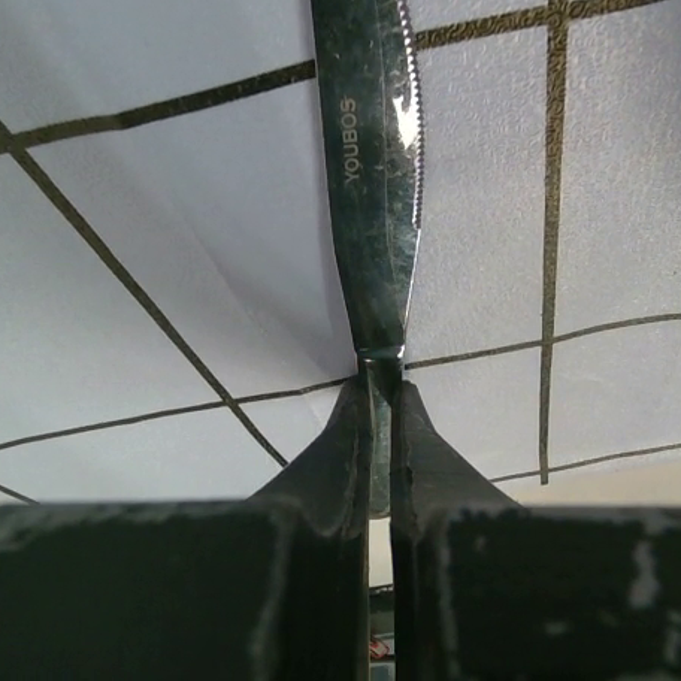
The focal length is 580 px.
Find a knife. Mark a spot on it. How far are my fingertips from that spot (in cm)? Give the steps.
Where the fingertips would meet: pixel (382, 396), depth ≈ 14.9 cm
Knife: pixel (368, 79), depth ≈ 8.2 cm
Forward = object depth − fingertip depth = 8.2 − 14.9 = -6.7 cm
Right of the fingertips ≈ -0.1 cm
Down from the fingertips ≈ -5.3 cm
Distance = √(forward² + right² + down²) = √((-6.7)² + (-0.1)² + (-5.3)²) = 8.5 cm
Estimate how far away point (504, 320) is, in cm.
13.6
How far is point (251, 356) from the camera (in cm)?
13.7
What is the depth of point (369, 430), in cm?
11.0
